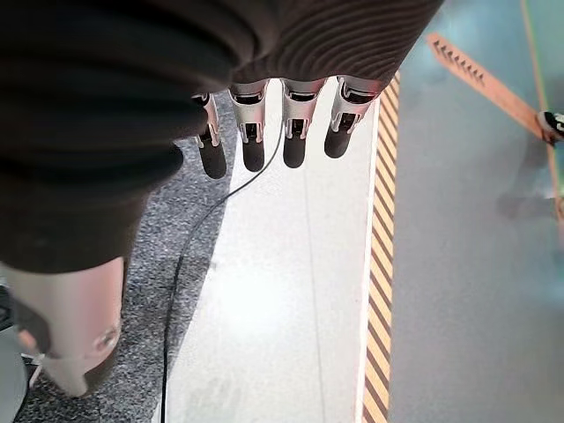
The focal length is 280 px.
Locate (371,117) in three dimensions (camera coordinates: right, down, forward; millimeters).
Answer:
(330, -357, 914)

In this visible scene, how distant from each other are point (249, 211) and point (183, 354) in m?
0.312

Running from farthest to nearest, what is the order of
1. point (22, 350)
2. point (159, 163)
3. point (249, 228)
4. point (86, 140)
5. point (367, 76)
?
point (249, 228) > point (22, 350) > point (367, 76) > point (159, 163) > point (86, 140)

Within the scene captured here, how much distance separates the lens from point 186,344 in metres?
0.511

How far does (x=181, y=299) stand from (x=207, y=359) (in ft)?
0.403

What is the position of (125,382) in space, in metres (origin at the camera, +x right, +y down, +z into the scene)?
(-0.238, 0.254, 0.461)

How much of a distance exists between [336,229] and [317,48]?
678 mm

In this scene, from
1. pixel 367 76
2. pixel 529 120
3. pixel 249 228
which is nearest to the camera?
pixel 367 76

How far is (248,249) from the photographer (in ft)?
2.006

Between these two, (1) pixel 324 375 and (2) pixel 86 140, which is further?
(1) pixel 324 375

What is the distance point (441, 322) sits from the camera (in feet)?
2.671

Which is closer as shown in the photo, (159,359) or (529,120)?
(159,359)

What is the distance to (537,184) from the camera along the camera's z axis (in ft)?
4.025

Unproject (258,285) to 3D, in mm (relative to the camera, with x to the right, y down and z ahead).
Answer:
(-25, 128, 604)

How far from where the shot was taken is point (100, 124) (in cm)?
4.4

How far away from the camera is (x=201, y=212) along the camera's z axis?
1.876 ft

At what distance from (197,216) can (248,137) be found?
1.406 ft

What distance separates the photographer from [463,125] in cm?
109.7

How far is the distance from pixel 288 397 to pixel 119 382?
33.2 centimetres

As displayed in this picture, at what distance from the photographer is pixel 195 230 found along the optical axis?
21.95 inches

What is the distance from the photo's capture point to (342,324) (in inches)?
26.77

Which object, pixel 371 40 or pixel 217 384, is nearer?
pixel 371 40

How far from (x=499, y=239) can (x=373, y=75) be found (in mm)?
1210
